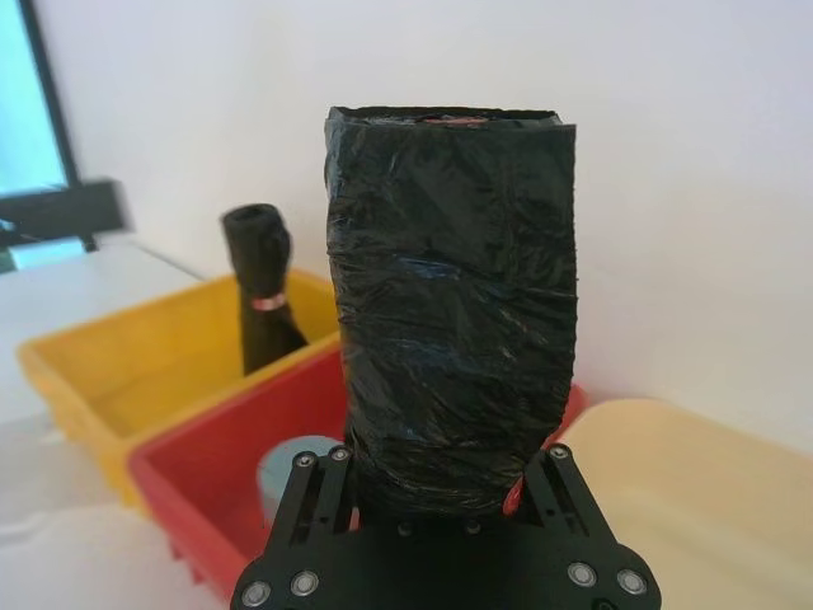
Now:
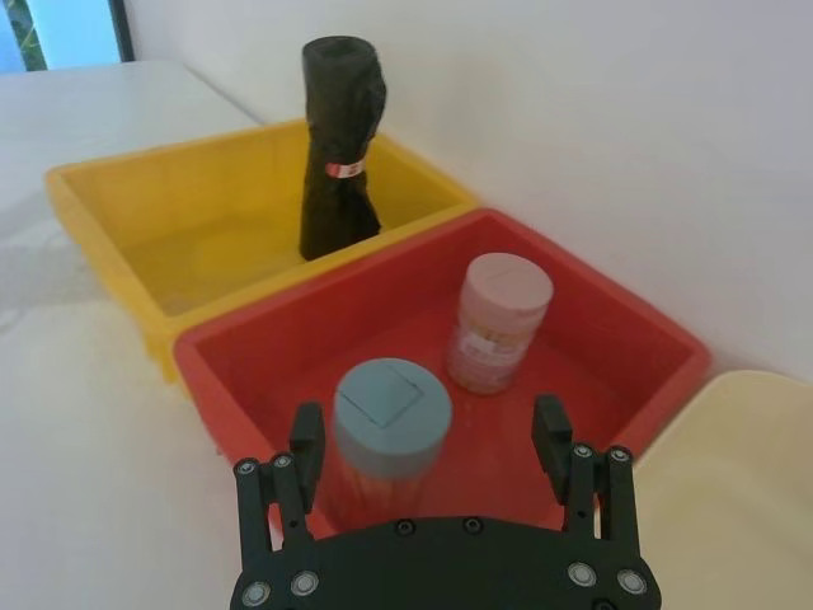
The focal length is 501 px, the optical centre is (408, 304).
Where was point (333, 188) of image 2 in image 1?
[261, 319]
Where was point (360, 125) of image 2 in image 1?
[273, 266]
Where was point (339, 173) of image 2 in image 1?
[264, 306]
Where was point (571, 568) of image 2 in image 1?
on the gripper
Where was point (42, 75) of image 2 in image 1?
[14, 276]
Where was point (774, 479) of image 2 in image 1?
[666, 490]
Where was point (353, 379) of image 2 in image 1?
[274, 455]
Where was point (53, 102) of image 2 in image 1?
[24, 294]
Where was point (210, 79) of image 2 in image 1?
[161, 254]
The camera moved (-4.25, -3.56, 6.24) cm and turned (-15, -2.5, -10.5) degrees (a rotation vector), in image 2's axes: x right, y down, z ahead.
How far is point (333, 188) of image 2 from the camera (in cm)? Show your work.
Same point in image 1: (261, 319)
Lens distortion: small
With the camera's turn undone = (261, 319) rotated by (15, 2.5, 10.5) degrees = (292, 161)
Shift in x = 292 - 333 = -41 px
Pixels from centre = 292 - 408 = -116 px
Depth = (focal length * move right - pixels from centre * move ahead) / shift = (501 * (-4.25) - (-116) * 6.24) / (-41) = (-2129.25 - (-723.84)) / (-41) = -1405.41 / (-41) = 34.3 cm
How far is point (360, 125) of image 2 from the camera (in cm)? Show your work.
Same point in image 1: (273, 266)
Lens distortion: small
With the camera's turn undone = (273, 266) rotated by (15, 2.5, 10.5) degrees = (311, 106)
Shift in x = 311 - 360 = -49 px
Pixels from centre = 311 - 408 = -97 px
Depth = (focal length * move right - pixels from centre * move ahead) / shift = (501 * (-4.25) - (-97) * 6.24) / (-49) = (-2129.25 - (-605.28)) / (-49) = -1523.97 / (-49) = 31.1 cm
